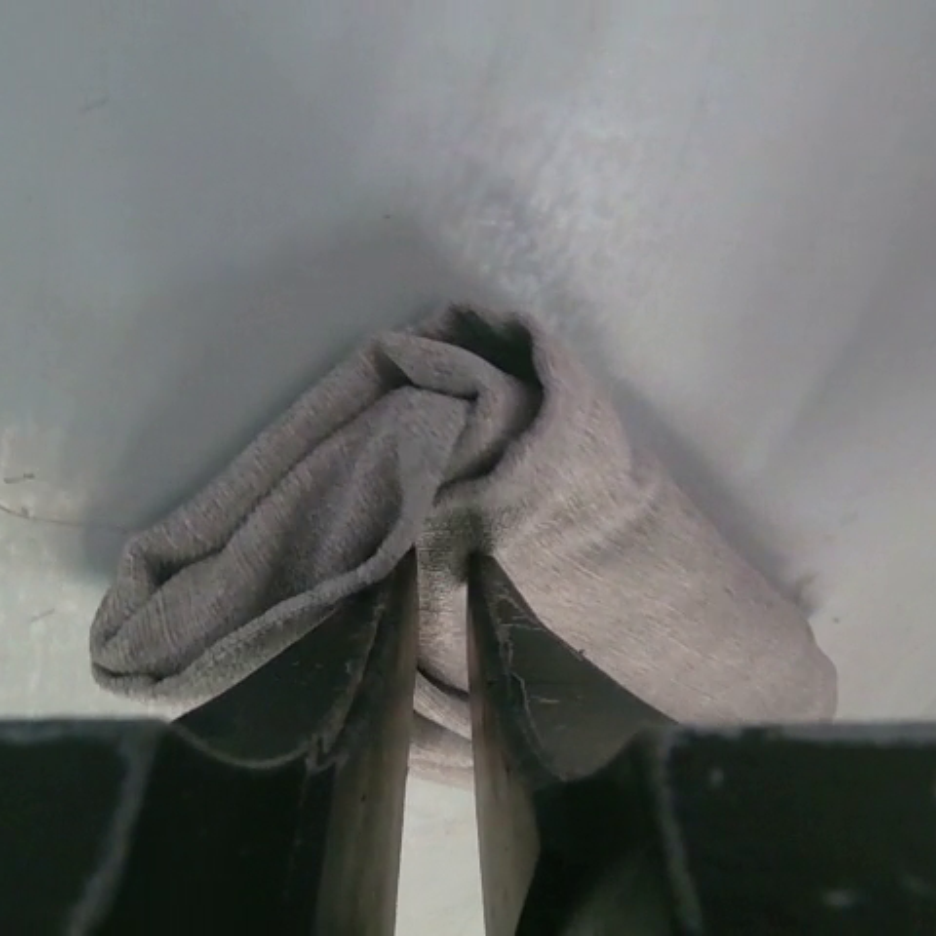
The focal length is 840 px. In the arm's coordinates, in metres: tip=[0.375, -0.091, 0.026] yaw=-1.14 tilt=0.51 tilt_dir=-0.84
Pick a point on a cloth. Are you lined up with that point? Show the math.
Cloth: pixel (451, 453)
Going straight down, the gripper lands at: (432, 571)
Error right in the picture ~ 0.002 m
Error up in the picture ~ 0.029 m
Picture right, in the arm's axes = (cos(yaw), sin(yaw)) = (cos(-1.14), sin(-1.14)) = (0.418, -0.909)
Picture up, in the arm's axes = (-sin(yaw), cos(yaw)) = (0.909, 0.418)
Move = error right * picture right + error up * picture up = 0.002 * (0.418, -0.909) + 0.029 * (0.909, 0.418) = (0.027, 0.010) m
Goal = tip + move = (0.375, -0.091) + (0.027, 0.010) = (0.402, -0.081) m
Length of the move = sqrt(0.027**2 + 0.010**2) = 0.029 m
Lined up (within 0.02 m)? 0.029 >= 0.02, so no
